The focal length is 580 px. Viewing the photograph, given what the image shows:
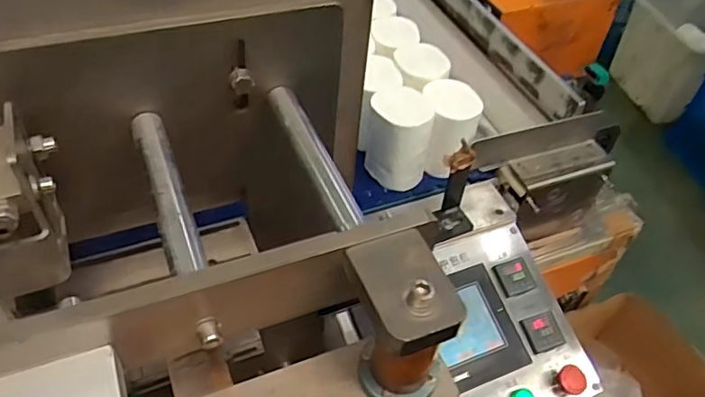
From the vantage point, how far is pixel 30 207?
39.0cm

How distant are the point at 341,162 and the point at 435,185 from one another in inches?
13.22

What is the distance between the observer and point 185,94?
0.48m

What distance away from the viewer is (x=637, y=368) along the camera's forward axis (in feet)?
4.25

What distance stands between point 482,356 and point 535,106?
1.596 ft

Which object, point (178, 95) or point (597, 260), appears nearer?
point (178, 95)

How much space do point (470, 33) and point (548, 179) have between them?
40.8 centimetres

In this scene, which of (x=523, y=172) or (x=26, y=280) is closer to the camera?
(x=26, y=280)

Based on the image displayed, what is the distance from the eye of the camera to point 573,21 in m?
1.27

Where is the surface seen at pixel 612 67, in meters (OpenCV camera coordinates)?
(1.178, -0.594, 2.617)

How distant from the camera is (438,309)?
327mm

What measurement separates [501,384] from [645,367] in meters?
0.71

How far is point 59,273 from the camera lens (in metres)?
0.44

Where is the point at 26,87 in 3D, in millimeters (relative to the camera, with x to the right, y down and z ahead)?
(-246, -83, 435)

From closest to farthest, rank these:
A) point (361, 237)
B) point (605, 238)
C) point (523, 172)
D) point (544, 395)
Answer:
1. point (361, 237)
2. point (544, 395)
3. point (523, 172)
4. point (605, 238)

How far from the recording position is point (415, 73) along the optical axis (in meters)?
0.89

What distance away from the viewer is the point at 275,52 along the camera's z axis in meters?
0.48

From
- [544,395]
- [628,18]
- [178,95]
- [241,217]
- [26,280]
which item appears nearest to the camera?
[26,280]

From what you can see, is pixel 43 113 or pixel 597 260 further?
pixel 597 260

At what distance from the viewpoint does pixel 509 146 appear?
3.100 feet

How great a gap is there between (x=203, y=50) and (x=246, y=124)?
0.256 ft

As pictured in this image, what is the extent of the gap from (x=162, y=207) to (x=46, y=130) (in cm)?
13.9

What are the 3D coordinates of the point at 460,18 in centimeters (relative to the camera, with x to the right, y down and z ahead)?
(22.2, -37.0, 119.0)
